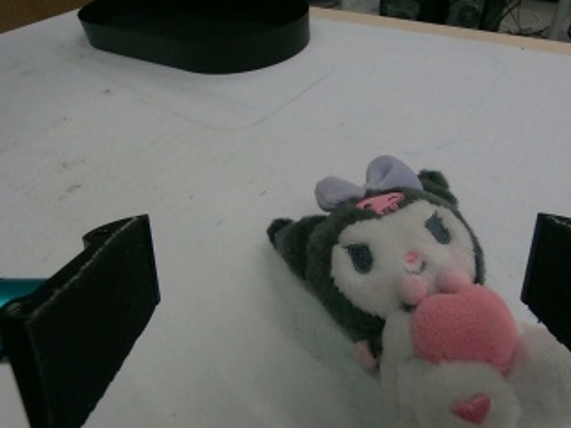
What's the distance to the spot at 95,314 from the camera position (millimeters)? 68
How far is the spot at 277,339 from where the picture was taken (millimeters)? 163
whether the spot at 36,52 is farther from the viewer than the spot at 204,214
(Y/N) Y.
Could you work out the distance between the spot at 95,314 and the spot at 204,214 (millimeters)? 157
